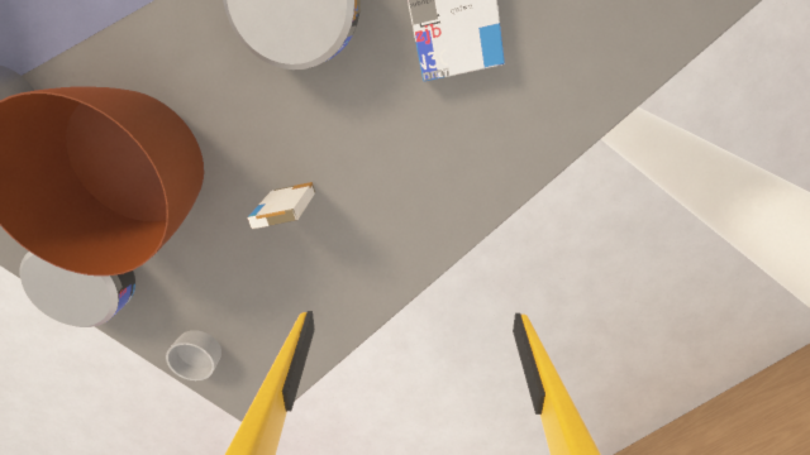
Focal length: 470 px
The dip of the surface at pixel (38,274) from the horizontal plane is 0°.
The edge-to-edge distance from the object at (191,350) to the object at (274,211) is 166 mm.
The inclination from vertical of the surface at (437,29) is 90°.
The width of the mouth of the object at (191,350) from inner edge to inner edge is 42 mm.
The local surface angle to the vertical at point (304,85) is 90°.
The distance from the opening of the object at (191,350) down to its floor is 15 mm.
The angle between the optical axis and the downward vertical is 26°.
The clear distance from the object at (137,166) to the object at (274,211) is 47 mm.
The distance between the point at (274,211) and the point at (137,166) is 138 mm.
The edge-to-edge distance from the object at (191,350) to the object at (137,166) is 113 mm.
